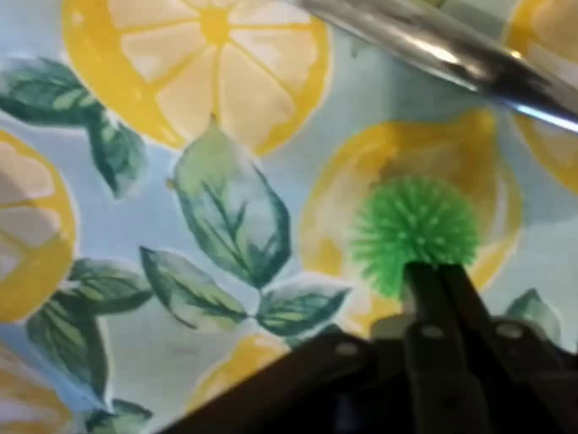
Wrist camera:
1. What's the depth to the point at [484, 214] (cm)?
19.2cm
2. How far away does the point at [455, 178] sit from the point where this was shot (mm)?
189mm
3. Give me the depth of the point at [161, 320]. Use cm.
23.2cm
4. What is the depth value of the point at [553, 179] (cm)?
18.3cm
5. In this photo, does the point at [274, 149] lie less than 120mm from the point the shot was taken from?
no
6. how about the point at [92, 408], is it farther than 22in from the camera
no
